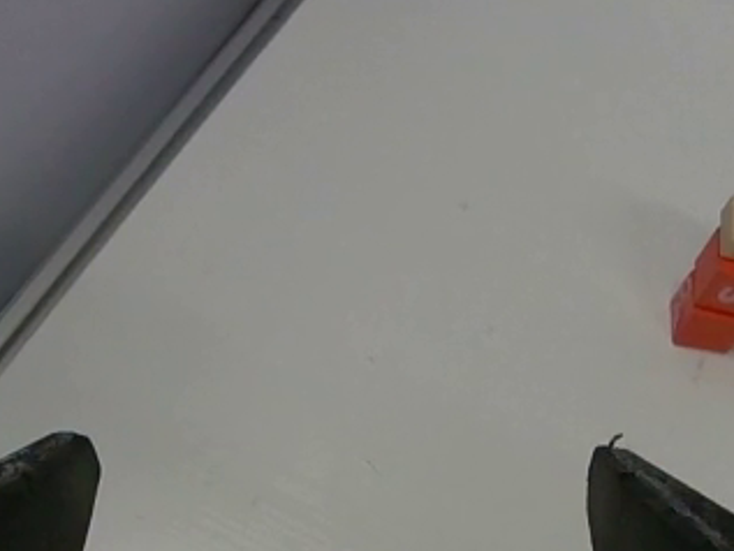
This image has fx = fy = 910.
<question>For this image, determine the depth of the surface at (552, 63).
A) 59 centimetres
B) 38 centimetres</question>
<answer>A)</answer>
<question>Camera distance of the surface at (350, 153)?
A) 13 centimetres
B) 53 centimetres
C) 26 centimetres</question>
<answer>B)</answer>
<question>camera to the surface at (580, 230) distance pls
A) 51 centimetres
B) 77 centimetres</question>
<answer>A)</answer>
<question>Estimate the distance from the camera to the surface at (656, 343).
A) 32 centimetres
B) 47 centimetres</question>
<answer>B)</answer>
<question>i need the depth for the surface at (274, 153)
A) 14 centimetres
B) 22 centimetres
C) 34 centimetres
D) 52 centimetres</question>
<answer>D)</answer>
